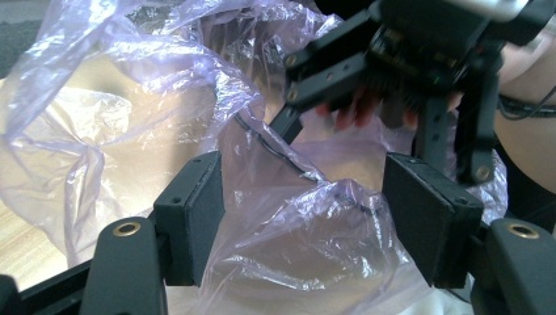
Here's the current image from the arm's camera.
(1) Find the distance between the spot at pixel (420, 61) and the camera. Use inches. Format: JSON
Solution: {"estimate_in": 5.8}
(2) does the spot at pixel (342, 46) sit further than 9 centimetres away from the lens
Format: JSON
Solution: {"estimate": true}
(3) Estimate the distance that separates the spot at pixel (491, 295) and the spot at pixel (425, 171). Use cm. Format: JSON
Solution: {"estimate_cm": 3.4}
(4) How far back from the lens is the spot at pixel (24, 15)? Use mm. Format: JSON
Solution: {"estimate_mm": 1425}
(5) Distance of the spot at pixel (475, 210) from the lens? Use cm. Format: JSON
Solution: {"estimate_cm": 6.4}
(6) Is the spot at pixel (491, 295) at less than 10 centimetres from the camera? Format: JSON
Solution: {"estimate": true}
